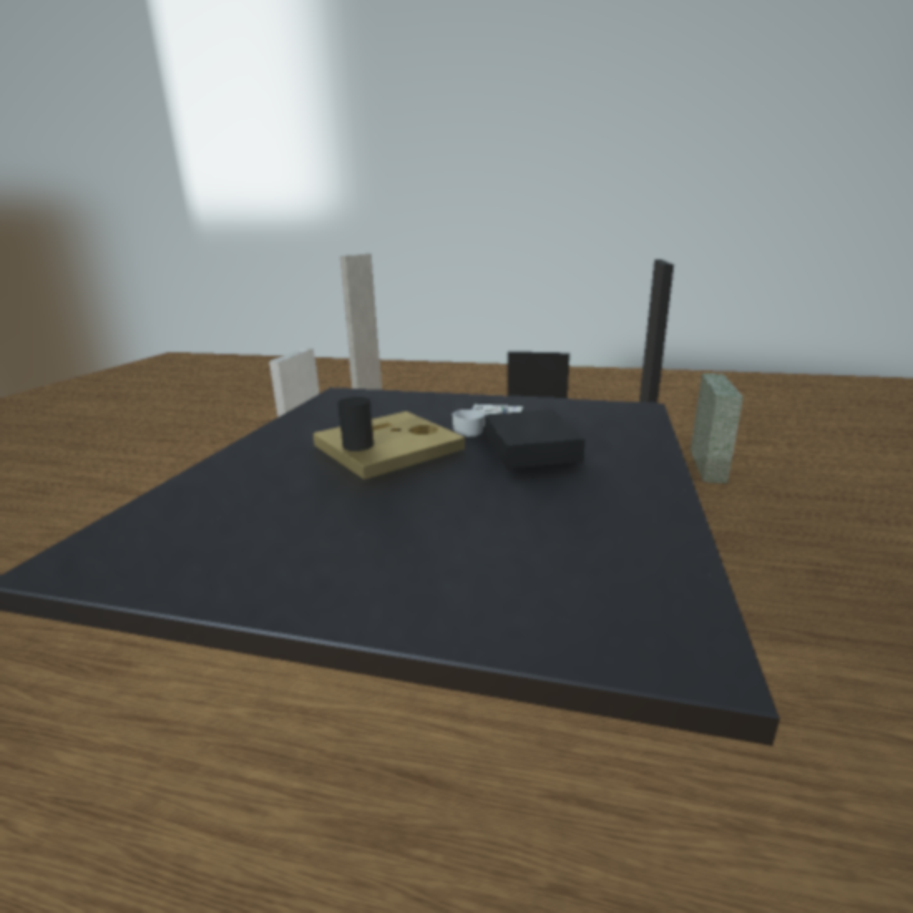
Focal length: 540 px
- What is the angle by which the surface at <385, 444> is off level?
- Roughly 0°.
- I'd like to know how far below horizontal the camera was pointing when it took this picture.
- Roughly 23°.
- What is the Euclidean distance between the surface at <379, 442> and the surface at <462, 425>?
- Roughly 14.7 cm.
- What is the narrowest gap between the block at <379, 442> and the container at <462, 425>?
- Roughly 2.9 cm.
